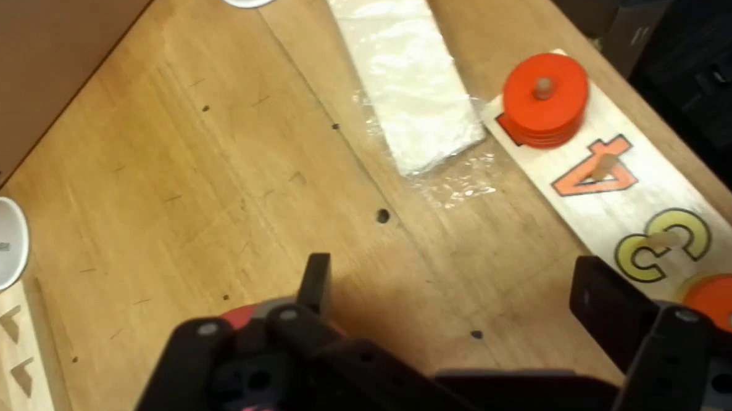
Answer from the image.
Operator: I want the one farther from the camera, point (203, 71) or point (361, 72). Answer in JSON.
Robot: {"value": "point (203, 71)"}
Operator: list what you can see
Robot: numbered peg board, orange discs, plastic-wrapped pale item, white round objects, black gripper fingers, wooden board with dark shapes at left
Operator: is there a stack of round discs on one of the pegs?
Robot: Yes, there's a stack of discs on a peg.
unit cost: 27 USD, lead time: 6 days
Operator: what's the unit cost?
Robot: The unit cost is 27 USD.
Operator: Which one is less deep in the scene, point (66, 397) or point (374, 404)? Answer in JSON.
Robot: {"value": "point (374, 404)"}
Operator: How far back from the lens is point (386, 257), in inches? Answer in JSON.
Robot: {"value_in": 11.1}
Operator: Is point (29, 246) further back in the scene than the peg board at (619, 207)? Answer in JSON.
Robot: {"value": true}
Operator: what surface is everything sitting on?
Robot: a worn wooden tabletop
